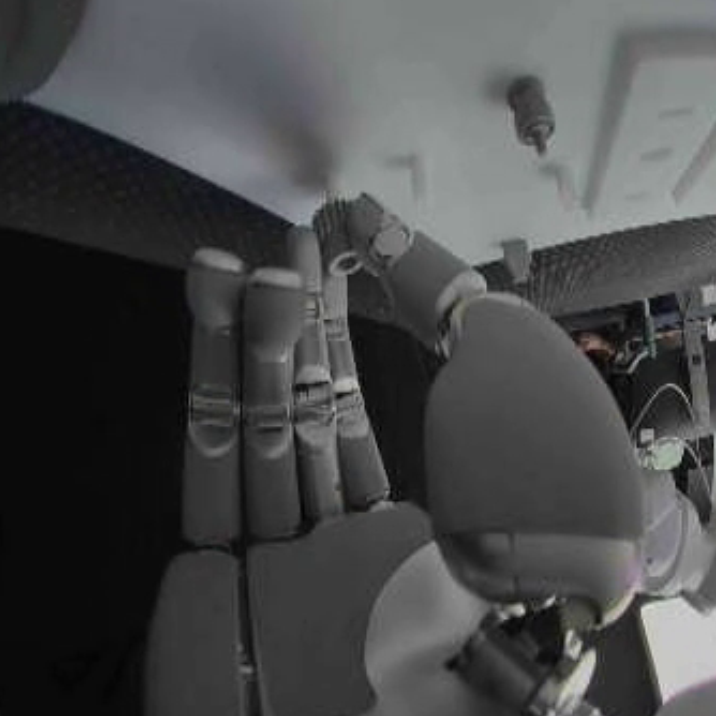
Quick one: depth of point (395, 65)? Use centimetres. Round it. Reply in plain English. Looking through the camera, point (395, 65) is about 7 centimeters away.
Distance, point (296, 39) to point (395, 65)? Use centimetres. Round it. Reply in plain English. distance from point (296, 39) to point (395, 65) is roughly 3 centimeters
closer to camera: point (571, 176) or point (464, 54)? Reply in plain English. Between point (571, 176) and point (464, 54), the one more in the foreground is point (464, 54).
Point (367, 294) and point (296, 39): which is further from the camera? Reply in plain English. In this photo, of point (367, 294) and point (296, 39), the more distant one is point (367, 294).
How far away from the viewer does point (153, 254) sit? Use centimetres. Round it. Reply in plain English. The range from the camera to point (153, 254) is 17 centimeters.
